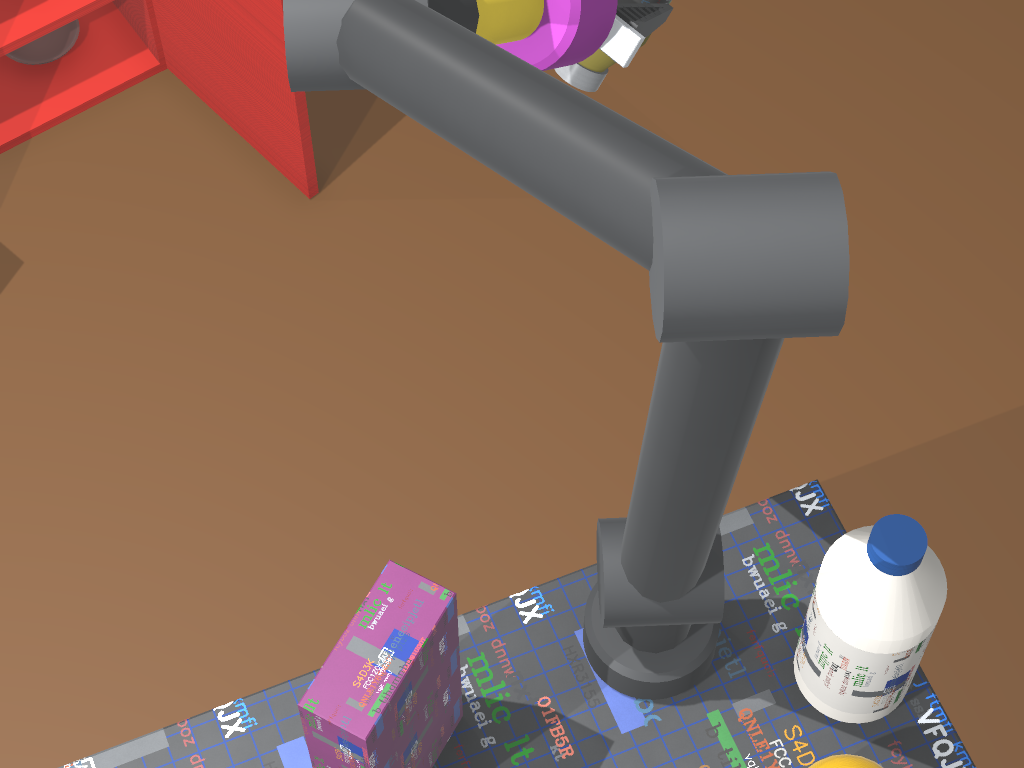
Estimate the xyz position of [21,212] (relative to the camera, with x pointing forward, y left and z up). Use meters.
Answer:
(2.428, 0.570, 0.199)

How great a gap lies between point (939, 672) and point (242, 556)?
2.407ft

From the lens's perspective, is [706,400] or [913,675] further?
[913,675]

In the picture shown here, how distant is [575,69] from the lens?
4.029 feet

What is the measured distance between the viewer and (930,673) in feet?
7.020

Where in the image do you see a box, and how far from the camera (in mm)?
[388, 679], 1058 mm

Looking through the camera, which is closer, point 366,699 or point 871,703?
point 366,699

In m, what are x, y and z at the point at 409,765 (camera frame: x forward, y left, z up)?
(1.159, 0.057, -0.211)

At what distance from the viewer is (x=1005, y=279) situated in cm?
238.1

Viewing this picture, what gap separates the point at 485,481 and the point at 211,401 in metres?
0.318

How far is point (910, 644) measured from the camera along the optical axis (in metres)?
1.137

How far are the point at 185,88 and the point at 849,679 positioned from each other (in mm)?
1552

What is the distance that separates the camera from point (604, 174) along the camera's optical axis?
0.802 meters

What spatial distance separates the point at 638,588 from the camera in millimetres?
1139

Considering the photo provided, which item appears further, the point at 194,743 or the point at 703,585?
the point at 194,743

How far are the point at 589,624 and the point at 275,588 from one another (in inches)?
39.63

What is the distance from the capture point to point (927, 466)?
2.260 metres

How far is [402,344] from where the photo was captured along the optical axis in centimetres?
233.8
